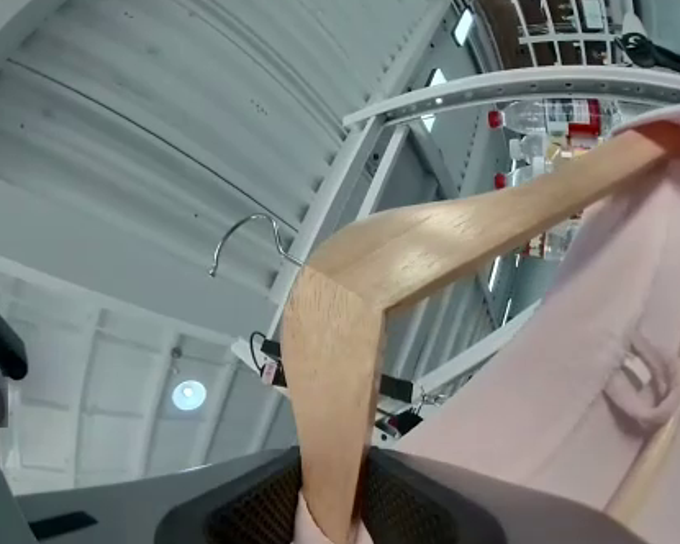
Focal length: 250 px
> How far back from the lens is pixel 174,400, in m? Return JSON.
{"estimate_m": 2.967}
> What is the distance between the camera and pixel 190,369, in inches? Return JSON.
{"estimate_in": 127.6}
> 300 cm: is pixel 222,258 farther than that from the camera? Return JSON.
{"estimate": false}
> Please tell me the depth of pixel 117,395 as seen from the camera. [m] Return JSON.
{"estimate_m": 2.429}
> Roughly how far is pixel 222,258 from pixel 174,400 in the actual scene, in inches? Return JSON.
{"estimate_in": 125.7}
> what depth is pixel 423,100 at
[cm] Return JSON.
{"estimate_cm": 43.8}
